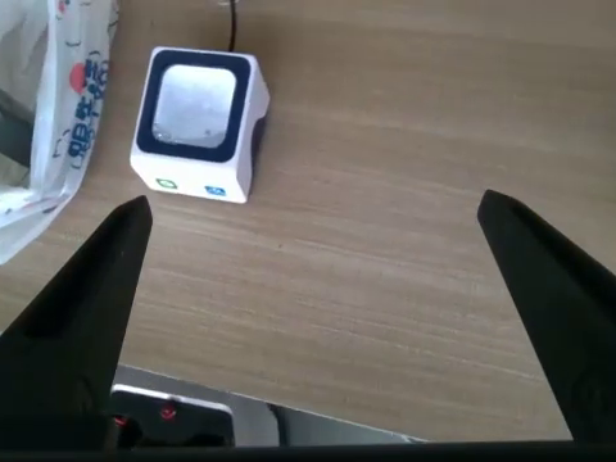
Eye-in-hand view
Quick one: depth of the point at [322, 27]? Tell me briefly.
Answer: Somewhere near 16 in.
Depth reading at the point at [488, 54]? Tell me briefly.
Answer: Maybe 15 in.
The point at [297, 26] — depth? Tell me briefly.
Answer: Roughly 16 in from the viewpoint.
Distance of the point at [516, 28] from the lens? Tell me briefly.
Answer: I'd say 16 in.
